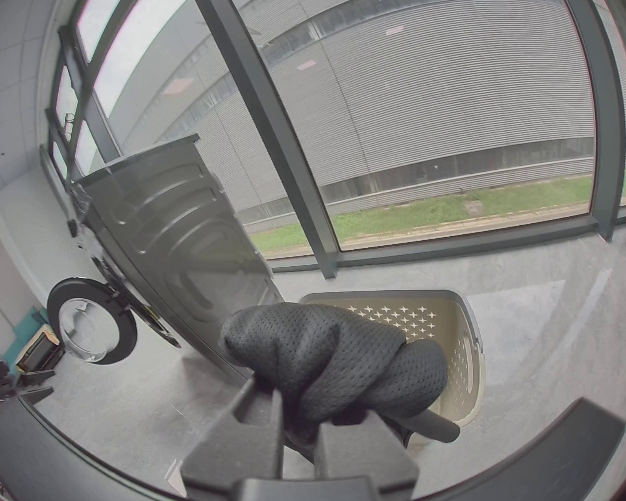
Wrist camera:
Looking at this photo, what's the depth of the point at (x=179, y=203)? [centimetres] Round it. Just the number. 47
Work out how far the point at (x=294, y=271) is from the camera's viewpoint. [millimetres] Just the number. 1245
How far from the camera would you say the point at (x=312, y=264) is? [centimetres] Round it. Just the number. 116
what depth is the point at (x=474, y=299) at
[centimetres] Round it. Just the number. 66
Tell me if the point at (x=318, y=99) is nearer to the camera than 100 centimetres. yes
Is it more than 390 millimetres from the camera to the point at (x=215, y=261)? yes
